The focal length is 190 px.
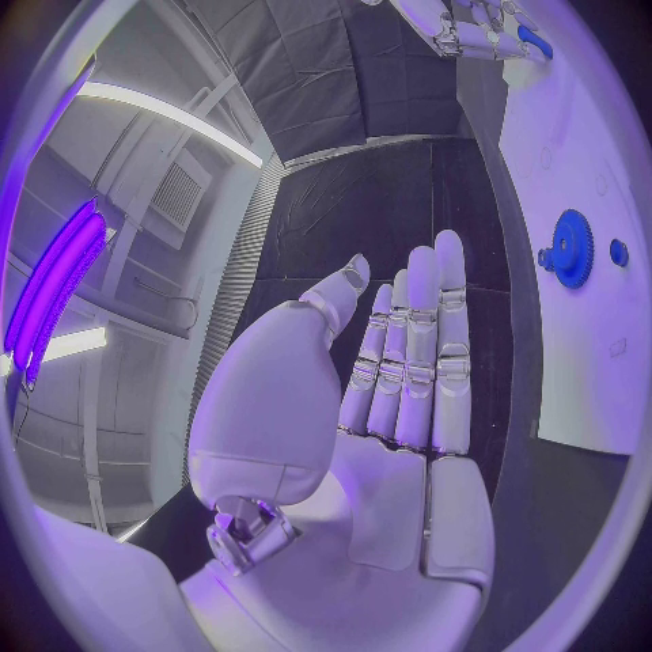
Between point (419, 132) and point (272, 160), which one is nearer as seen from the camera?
point (419, 132)

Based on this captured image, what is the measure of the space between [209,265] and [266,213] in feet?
2.454

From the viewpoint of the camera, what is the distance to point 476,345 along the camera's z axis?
549 millimetres

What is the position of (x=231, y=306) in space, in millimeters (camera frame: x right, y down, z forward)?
(-707, -124, 1220)

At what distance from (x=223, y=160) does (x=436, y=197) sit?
231.9cm

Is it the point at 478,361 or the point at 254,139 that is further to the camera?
the point at 254,139

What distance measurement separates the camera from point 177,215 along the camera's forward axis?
1309 mm

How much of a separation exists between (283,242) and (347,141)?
2.245 feet

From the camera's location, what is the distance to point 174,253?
1.455 m

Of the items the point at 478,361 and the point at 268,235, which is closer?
the point at 478,361

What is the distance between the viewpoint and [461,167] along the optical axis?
0.638 m

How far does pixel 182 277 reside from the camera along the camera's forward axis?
1.515 meters

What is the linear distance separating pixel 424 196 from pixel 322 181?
0.636m

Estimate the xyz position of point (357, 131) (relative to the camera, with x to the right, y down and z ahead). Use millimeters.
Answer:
(176, -965, 876)

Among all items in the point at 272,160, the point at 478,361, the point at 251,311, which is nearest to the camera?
the point at 478,361

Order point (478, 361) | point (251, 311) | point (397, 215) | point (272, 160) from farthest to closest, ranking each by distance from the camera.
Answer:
point (272, 160) → point (251, 311) → point (397, 215) → point (478, 361)

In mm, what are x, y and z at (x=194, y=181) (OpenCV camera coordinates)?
(-1345, -1174, 1328)

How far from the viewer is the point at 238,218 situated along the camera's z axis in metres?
1.463

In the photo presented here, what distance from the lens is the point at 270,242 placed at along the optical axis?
1135mm

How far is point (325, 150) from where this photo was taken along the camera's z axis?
1.051 metres

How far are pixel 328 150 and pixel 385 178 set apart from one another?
1.705 ft

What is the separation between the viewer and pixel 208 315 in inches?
53.66

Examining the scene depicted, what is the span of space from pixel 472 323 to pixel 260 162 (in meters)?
1.988
